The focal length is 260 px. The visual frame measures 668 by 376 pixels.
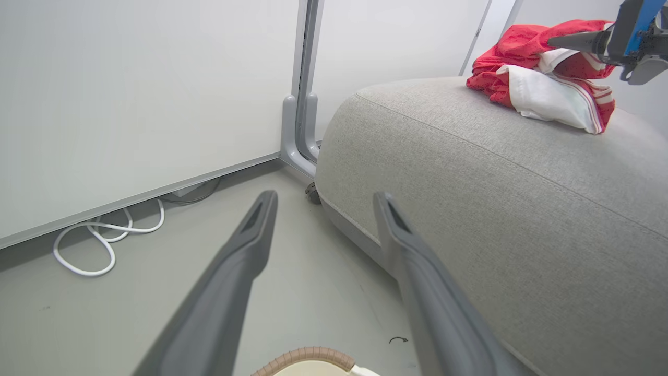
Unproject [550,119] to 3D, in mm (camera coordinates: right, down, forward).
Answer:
(307, -84, 350)

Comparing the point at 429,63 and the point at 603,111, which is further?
the point at 429,63

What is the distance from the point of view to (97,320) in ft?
1.232

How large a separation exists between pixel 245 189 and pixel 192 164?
162 millimetres

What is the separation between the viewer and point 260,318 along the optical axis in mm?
422

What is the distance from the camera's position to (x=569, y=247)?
0.251 meters

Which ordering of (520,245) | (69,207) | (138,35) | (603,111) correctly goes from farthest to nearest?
(69,207), (138,35), (603,111), (520,245)

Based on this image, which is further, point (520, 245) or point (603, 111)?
point (603, 111)

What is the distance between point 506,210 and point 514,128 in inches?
4.60

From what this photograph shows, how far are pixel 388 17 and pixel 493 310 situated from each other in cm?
78.9

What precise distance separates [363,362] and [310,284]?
157mm

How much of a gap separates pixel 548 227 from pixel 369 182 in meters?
0.235

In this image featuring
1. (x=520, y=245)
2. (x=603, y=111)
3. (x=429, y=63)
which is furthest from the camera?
(x=429, y=63)

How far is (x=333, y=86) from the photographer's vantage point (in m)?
0.759

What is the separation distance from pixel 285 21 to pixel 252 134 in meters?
0.265

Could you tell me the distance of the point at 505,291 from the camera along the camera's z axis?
302 mm

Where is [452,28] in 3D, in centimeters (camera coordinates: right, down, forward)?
(49.6, -62.7, 104.3)

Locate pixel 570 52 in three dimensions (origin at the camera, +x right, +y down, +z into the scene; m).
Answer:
(0.315, -0.169, 0.322)

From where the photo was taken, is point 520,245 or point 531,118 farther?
point 531,118

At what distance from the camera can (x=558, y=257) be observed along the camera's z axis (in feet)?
0.844

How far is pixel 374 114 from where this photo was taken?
0.405 meters

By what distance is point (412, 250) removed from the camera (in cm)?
6.7

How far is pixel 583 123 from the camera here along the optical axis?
0.326m
